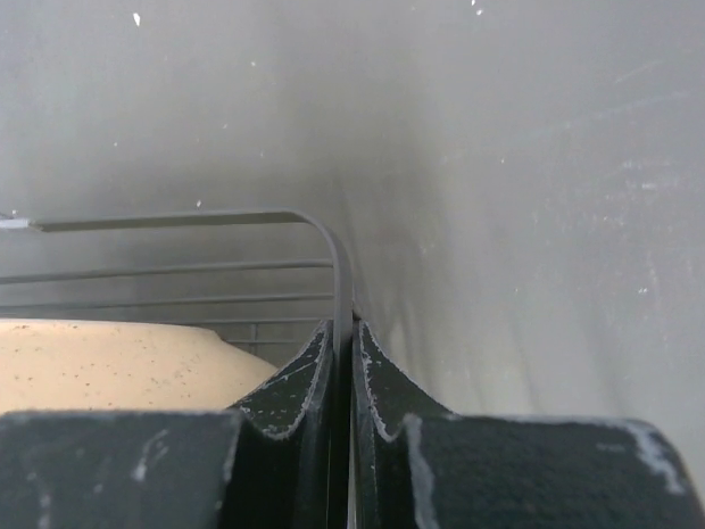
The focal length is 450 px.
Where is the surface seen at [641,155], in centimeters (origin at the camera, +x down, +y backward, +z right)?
(-4.3, -17.6, 11.5)

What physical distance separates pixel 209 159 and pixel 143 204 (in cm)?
5.1

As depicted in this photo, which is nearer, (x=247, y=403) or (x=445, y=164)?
(x=247, y=403)

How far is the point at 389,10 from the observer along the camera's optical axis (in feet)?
0.65

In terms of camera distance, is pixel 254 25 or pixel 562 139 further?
pixel 254 25

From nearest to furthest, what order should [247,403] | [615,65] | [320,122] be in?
[247,403]
[615,65]
[320,122]

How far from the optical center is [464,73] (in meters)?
0.19

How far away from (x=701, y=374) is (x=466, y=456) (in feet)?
0.66

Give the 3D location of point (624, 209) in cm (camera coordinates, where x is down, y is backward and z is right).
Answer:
(-2.2, -18.0, 11.1)

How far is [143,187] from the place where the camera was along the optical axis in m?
0.25

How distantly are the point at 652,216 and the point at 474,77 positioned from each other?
0.303ft

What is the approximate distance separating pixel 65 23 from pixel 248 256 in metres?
0.17

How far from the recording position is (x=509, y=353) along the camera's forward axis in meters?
0.20

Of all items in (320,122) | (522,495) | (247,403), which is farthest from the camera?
(320,122)

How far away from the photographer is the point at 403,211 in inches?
8.21

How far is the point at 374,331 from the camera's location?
0.726 ft

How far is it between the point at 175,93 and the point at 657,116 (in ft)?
0.74

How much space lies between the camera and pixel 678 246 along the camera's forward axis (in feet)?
0.58

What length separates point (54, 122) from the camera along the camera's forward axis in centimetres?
26.5

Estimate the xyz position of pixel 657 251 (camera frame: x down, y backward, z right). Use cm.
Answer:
(-0.5, -17.8, 12.4)

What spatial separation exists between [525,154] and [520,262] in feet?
0.15

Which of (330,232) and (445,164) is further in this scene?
(330,232)

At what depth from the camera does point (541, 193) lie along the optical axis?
0.620 feet
